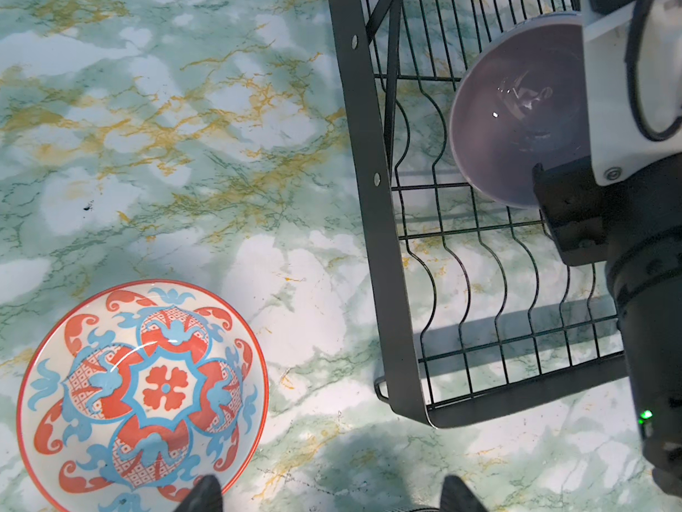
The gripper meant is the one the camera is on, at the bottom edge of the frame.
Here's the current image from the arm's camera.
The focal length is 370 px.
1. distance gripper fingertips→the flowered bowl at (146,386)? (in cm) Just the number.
18.9
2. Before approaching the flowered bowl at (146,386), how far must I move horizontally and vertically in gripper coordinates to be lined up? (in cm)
left: 11.6; down: 7.7
